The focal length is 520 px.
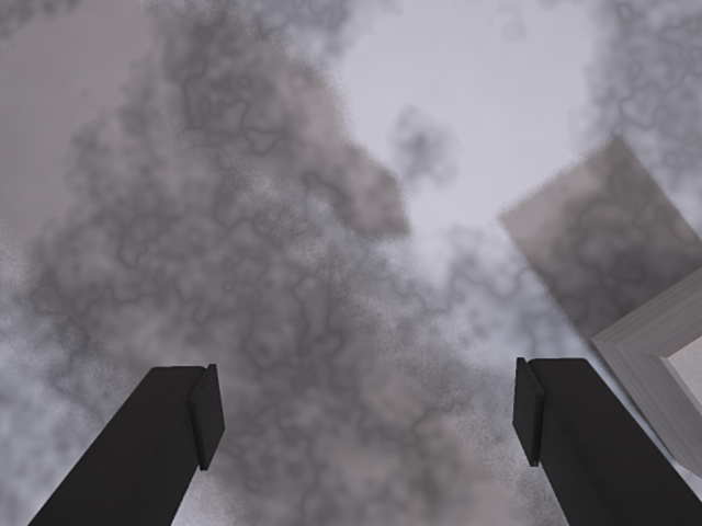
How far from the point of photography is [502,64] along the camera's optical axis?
178 mm

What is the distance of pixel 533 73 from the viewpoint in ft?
0.58

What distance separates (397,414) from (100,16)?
0.18 m

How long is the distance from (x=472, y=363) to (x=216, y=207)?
0.340 ft

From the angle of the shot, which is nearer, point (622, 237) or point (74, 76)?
point (622, 237)

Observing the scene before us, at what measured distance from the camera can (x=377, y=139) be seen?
18.1 centimetres

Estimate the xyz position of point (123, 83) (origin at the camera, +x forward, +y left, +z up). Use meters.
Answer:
(0.191, 0.083, 0.066)

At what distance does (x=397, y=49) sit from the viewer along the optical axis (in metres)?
0.18

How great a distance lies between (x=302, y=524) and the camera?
177 millimetres

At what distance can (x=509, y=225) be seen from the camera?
0.576 feet

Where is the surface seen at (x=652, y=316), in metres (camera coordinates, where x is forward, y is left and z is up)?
(0.154, -0.089, -0.016)

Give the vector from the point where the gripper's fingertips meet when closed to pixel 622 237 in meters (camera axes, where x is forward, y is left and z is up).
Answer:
(0.054, -0.086, 0.038)

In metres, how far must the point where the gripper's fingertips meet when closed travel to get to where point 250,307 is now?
0.08

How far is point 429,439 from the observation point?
0.17m

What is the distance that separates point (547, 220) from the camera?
174mm

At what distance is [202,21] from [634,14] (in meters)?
0.15

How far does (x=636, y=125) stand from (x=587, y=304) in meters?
0.06

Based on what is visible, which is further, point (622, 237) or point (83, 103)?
point (83, 103)

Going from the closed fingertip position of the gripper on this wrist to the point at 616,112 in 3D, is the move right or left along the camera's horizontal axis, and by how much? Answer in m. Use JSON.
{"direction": "right", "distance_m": 0.085}

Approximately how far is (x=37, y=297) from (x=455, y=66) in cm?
17.1

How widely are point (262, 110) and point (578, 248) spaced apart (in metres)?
0.12

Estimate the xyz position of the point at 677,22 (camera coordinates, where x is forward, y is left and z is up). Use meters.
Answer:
(0.174, -0.109, 0.080)

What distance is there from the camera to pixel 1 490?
188mm
